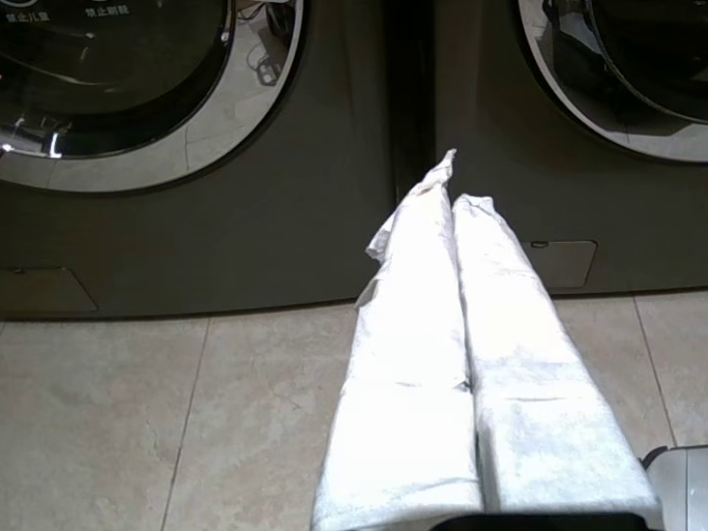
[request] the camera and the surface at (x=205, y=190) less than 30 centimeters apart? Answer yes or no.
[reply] No
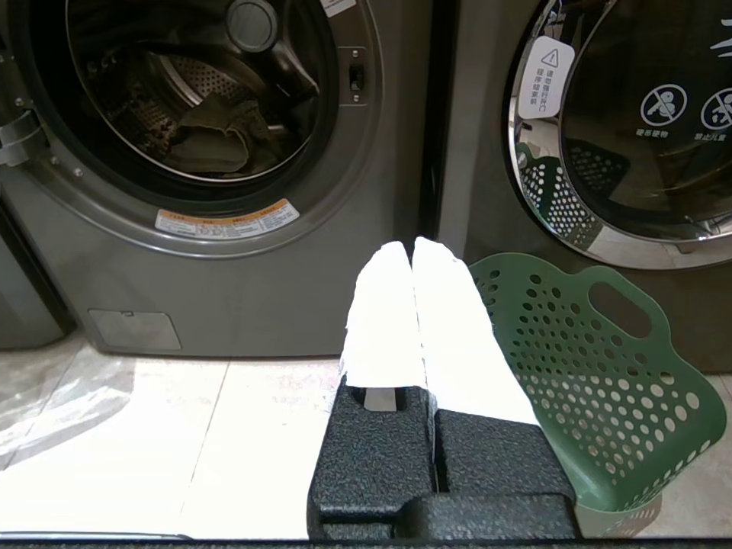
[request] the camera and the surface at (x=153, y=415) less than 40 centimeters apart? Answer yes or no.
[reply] No
